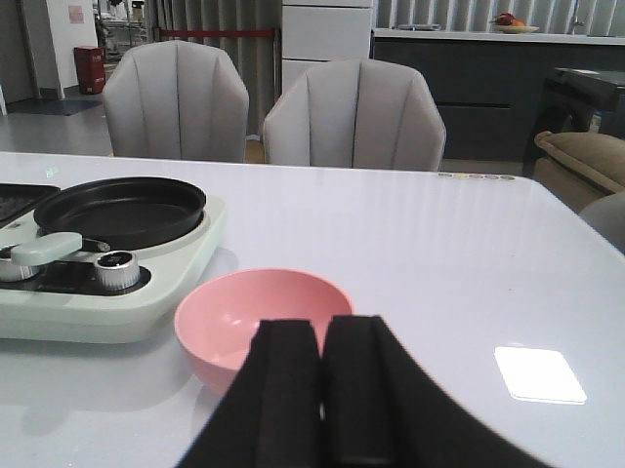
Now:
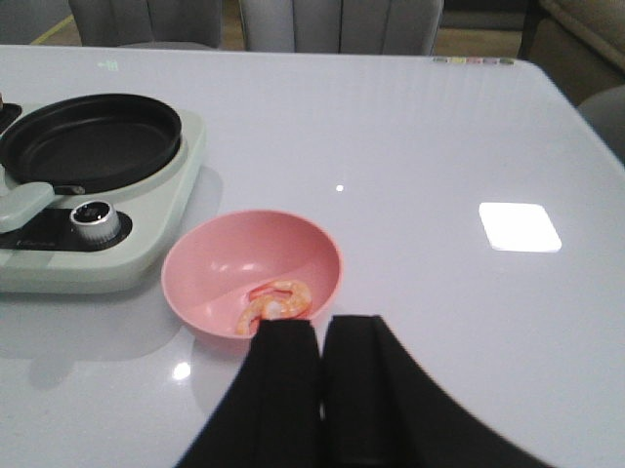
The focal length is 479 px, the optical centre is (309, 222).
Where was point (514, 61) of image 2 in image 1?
[515, 177]
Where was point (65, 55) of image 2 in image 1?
[103, 161]
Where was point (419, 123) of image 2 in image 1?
[428, 220]
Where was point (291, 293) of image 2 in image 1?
hidden
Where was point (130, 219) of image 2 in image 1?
[149, 272]
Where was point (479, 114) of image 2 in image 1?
[485, 216]
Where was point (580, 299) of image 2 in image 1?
[604, 374]
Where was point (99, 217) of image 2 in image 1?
[121, 264]
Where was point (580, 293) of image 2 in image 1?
[603, 369]
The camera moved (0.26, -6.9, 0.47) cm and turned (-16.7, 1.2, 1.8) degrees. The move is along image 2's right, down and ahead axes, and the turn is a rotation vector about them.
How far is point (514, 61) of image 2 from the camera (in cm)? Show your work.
Same point in image 1: (515, 177)
Lens distortion: small
Corrected for the turn = (515, 177) rotated by (16.7, -1.2, -1.8) degrees = (514, 22)
Disparity in y = 22 - 61 = -39 px
Pixels from centre = 22 - 222 = -200 px
Depth = (focal length × move down - pixels from centre × move ahead) / disparity = (479 × (-6.9) - (-200) × 0.47) / (-39) = (-3305.1 - (-94)) / (-39) = -3211.1 / (-39) = 82.3 cm
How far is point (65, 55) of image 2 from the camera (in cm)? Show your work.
Same point in image 1: (103, 161)
Lens distortion: small
Corrected for the turn = (103, 161) rotated by (16.7, -1.2, -1.8) degrees = (69, 15)
Disparity in y = 15 - 55 = -40 px
Pixels from centre = 15 - 222 = -207 px
Depth = (focal length × move down - pixels from centre × move ahead) / disparity = (479 × (-6.9) - (-207) × 0.47) / (-40) = (-3305.1 - (-97.29)) / (-40) = -3207.81 / (-40) = 80.2 cm
